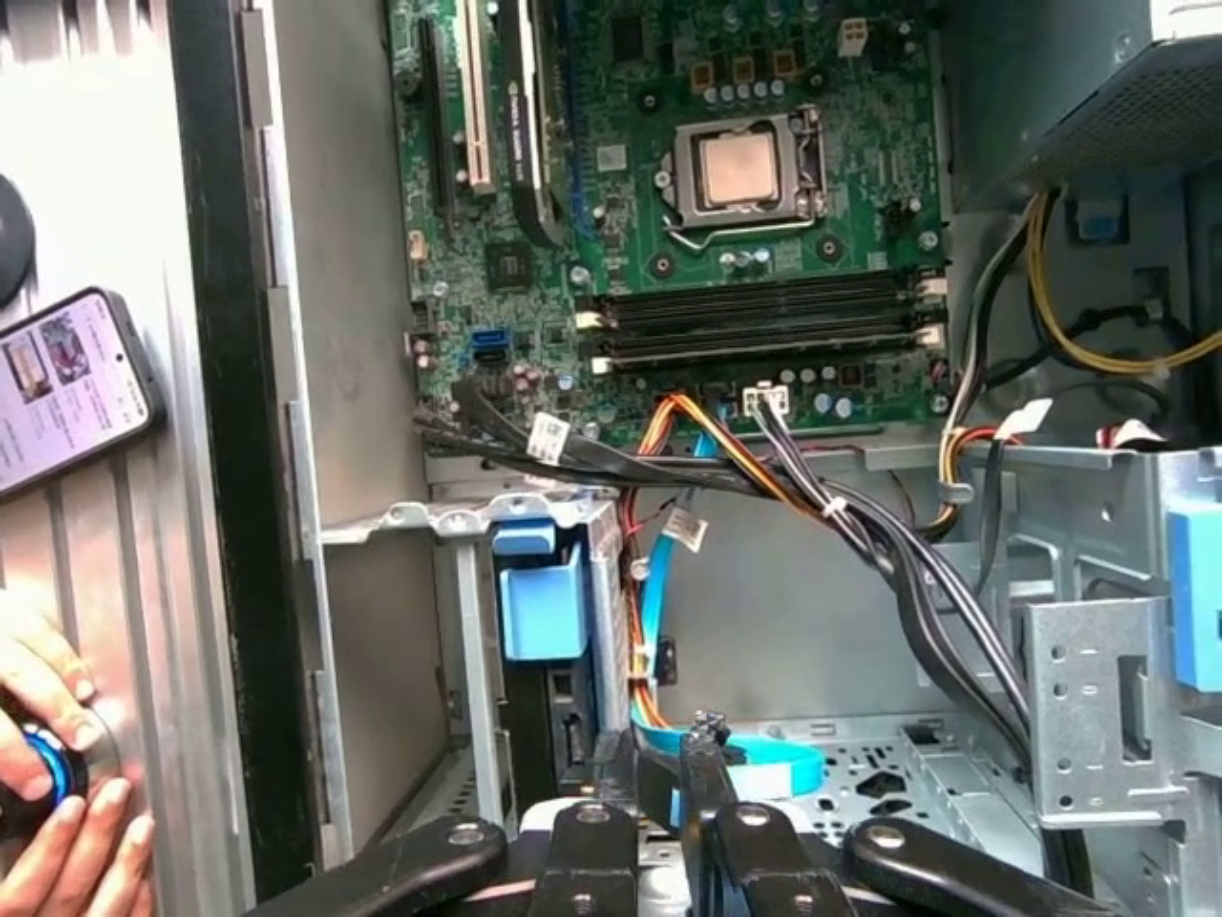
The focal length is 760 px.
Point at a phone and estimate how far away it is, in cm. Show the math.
Location: (79, 386)
Opposite edges: (24, 320), (89, 456)
Apparent span = sqrt((89 - 24)**2 + (456 - 320)**2) = 151 px
Physical span ~ 7.8 cm
Distance from the camera = focal length * physical span / apparent span = 760 * 7.8 / 151 = 39.3 cm
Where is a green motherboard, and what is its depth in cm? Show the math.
Location: (669, 195)
Opposite edges: (407, 222), (940, 222)
Apparent span = 940 - 407 = 533 px
Physical span ~ 24.3 cm
Distance from the camera = focal length * physical span / apparent span = 760 * 24.3 / 533 = 34.6 cm
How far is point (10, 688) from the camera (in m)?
0.378
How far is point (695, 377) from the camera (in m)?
0.343
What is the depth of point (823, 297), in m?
0.333
